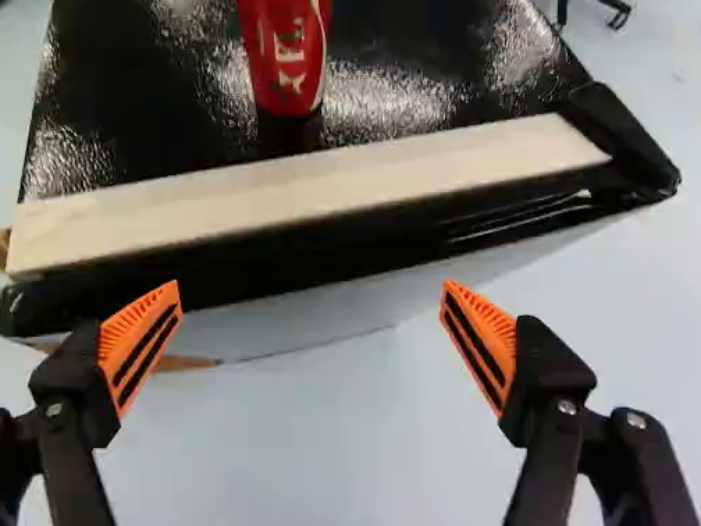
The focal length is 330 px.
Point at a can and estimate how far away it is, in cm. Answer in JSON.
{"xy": [283, 36], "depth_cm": 20.3}
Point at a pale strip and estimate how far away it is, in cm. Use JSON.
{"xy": [306, 191], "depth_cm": 23.4}
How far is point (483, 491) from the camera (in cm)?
79.9
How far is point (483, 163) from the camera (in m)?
0.247
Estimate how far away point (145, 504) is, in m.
0.777
